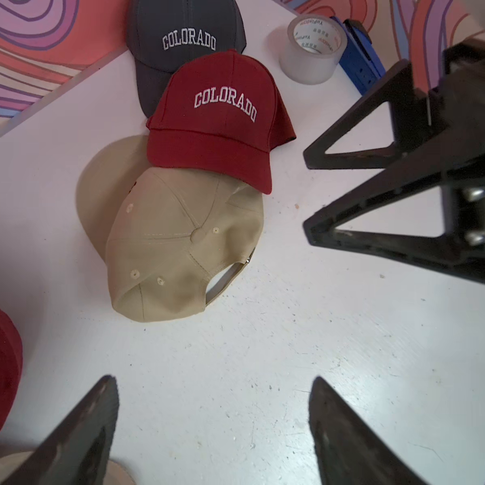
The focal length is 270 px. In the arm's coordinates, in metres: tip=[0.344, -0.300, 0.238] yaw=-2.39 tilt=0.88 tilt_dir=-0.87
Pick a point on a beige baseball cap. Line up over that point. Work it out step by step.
Beige baseball cap: pixel (181, 231)
Where the gripper would land: (196, 373)
Error right in the picture ~ -0.018 m
Error up in the picture ~ 0.118 m
Picture right, in the arm's axes = (cos(yaw), sin(yaw)) = (cos(-2.39), sin(-2.39)) = (-0.731, -0.683)
Picture up, in the arm's axes = (-sin(yaw), cos(yaw)) = (0.683, -0.731)
Move = error right * picture right + error up * picture up = -0.018 * (-0.731, -0.683) + 0.118 * (0.683, -0.731) = (0.094, -0.074) m
Target = tip + move = (0.344, -0.300) + (0.094, -0.074) = (0.438, -0.374) m
Distance to move = sqrt(0.094**2 + (-0.074)**2) = 0.120 m
Lined up to begin with (within 0.02 m)? 0.120 >= 0.02, so no
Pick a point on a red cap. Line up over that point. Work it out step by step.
Red cap: pixel (219, 122)
Where the gripper would land: (196, 373)
Error right in the picture ~ 0.020 m
Error up in the picture ~ 0.256 m
Picture right, in the arm's axes = (cos(yaw), sin(yaw)) = (cos(-2.39), sin(-2.39)) = (-0.731, -0.683)
Picture up, in the arm's axes = (-sin(yaw), cos(yaw)) = (0.683, -0.731)
Move = error right * picture right + error up * picture up = 0.020 * (-0.731, -0.683) + 0.256 * (0.683, -0.731) = (0.160, -0.201) m
Target = tip + move = (0.344, -0.300) + (0.160, -0.201) = (0.504, -0.501) m
Distance to move = sqrt(0.160**2 + (-0.201)**2) = 0.257 m
Lined up to begin with (within 0.02 m)? 0.257 >= 0.02, so no
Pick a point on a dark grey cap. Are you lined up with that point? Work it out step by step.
Dark grey cap: pixel (176, 31)
Where the gripper would land: (196, 373)
Error right in the picture ~ -0.038 m
Error up in the picture ~ 0.413 m
Picture right, in the arm's axes = (cos(yaw), sin(yaw)) = (cos(-2.39), sin(-2.39)) = (-0.731, -0.683)
Picture up, in the arm's axes = (-sin(yaw), cos(yaw)) = (0.683, -0.731)
Move = error right * picture right + error up * picture up = -0.038 * (-0.731, -0.683) + 0.413 * (0.683, -0.731) = (0.310, -0.276) m
Target = tip + move = (0.344, -0.300) + (0.310, -0.276) = (0.654, -0.576) m
Distance to move = sqrt(0.310**2 + (-0.276)**2) = 0.415 m
Lined up (within 0.02 m)? 0.415 >= 0.02, so no
